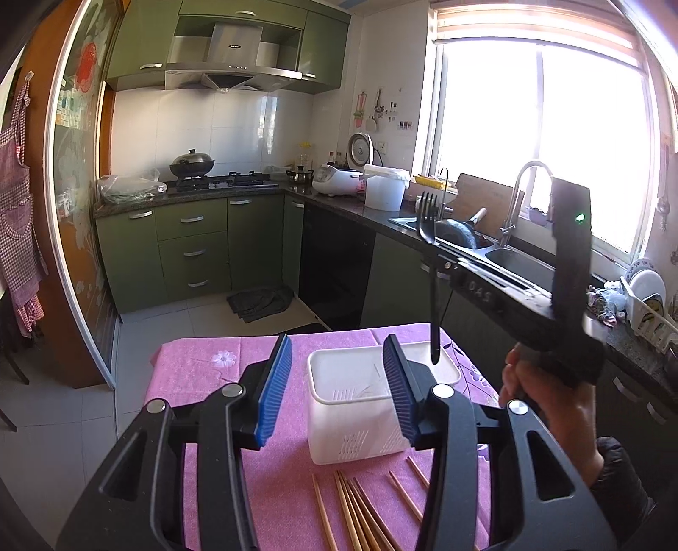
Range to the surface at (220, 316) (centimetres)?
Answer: About 161.6cm.
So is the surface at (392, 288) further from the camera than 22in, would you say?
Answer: Yep.
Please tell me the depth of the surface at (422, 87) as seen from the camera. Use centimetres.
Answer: Looks like 123.0cm.
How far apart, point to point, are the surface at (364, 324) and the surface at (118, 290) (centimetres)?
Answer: About 154.0cm apart.
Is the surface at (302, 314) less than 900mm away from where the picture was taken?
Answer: Nope.
